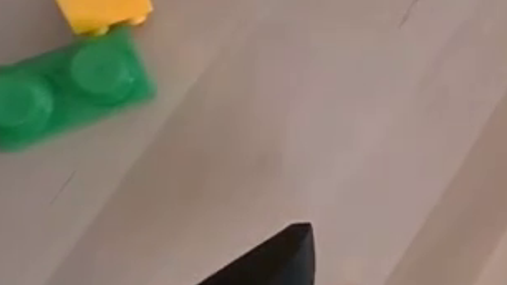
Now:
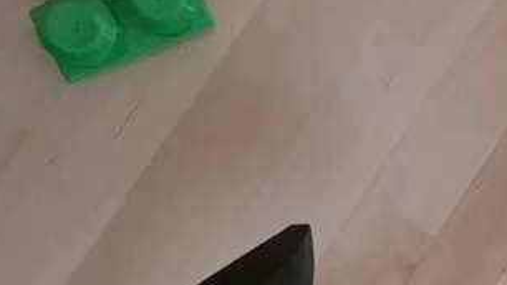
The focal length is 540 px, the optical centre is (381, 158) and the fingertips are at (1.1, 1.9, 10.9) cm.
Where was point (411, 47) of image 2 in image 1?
[351, 111]
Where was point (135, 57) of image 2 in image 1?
[72, 126]
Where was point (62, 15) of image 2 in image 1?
out of view
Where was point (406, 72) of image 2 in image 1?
[347, 135]
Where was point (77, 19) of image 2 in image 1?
[13, 93]
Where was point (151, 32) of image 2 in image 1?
[90, 102]
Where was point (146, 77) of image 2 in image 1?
[85, 144]
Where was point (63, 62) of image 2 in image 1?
out of view
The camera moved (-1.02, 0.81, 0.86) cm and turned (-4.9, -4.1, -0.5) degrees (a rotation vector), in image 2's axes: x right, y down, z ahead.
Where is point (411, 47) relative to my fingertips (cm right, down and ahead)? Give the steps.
Same point in image 1: (351, 111)
Lens distortion: small
Corrected for the turn = (351, 111) rotated by (4.9, 4.1, 0.5) degrees = (390, 64)
Parallax in x = 390 - 411 = -21 px
Pixels from centre = 390 - 381 = 9 px
Depth = (focal length * move right - pixels from centre * move ahead) / parallax = (540 * (-1.02) - 9 * 0.86) / (-21) = (-550.8 - 7.74) / (-21) = -558.54 / (-21) = 26.6 cm
Right of the camera = (x - centre x) * depth / focal length = (411 - 381) * 26.6 / 540 = 1.5 cm
Down from the camera = (y - centre y) * depth / focal length = (47 - 158) * 26.6 / 540 = -5.5 cm
Offset = (right, down, depth) - fingertips = (1.5, -5.5, 26.6) - (1.1, 1.9, 10.9) = (0.4, -7.4, 15.7) cm
If I closed now, would that point be between the fingertips? no
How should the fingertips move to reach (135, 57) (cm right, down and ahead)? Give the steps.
Same point in image 1: (72, 126)
Lens distortion: small
Corrected for the turn = (72, 126) rotated by (4.9, 4.1, 0.5) degrees = (119, 79)
Parallax in y = 79 - 57 = 22 px
Pixels from centre = 79 - 158 = -79 px
Depth = (focal length * move down - pixels from centre * move ahead) / parallax = (540 * 0.81 - (-79) * 0.86) / 22 = (437.4 - (-67.94)) / 22 = 505.34 / 22 = 23.0 cm
Right of the camera = (x - centre x) * depth / focal length = (135 - 381) * 23.0 / 540 = -10.5 cm
Down from the camera = (y - centre y) * depth / focal length = (57 - 158) * 23.0 / 540 = -4.3 cm
Offset = (right, down, depth) - fingertips = (-10.5, -4.3, 23.0) - (1.1, 1.9, 10.9) = (-11.6, -6.2, 12.1) cm
If I closed now, would that point be between the fingertips? no
